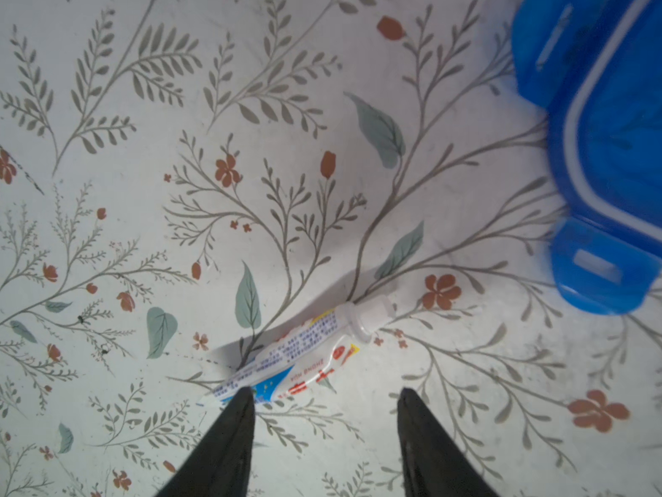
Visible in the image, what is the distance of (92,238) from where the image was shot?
15.7 centimetres

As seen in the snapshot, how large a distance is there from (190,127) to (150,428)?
0.571 ft

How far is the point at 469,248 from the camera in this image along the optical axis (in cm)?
11.6

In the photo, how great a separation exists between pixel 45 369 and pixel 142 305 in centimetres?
10.4

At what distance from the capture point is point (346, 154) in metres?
0.118

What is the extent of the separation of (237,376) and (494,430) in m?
0.122

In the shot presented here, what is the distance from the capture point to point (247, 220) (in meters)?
0.134

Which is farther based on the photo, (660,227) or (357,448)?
(357,448)

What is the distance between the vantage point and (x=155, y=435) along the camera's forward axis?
0.180 meters

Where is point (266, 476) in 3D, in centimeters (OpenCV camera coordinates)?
(-3.8, 12.4, 16.6)

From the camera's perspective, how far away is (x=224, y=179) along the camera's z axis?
13.2 cm

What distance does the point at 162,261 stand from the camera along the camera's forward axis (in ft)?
0.490

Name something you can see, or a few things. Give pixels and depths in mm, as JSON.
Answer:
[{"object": "toothpaste tube", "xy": [297, 351], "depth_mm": 130}]

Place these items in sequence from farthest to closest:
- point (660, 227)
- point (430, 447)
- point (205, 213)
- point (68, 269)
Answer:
point (68, 269) > point (205, 213) > point (660, 227) > point (430, 447)

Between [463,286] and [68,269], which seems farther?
[68,269]

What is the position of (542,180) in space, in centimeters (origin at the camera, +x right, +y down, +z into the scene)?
(7.8, -2.3, 10.5)

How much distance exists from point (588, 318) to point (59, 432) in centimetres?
32.4

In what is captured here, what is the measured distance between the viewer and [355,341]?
116 mm
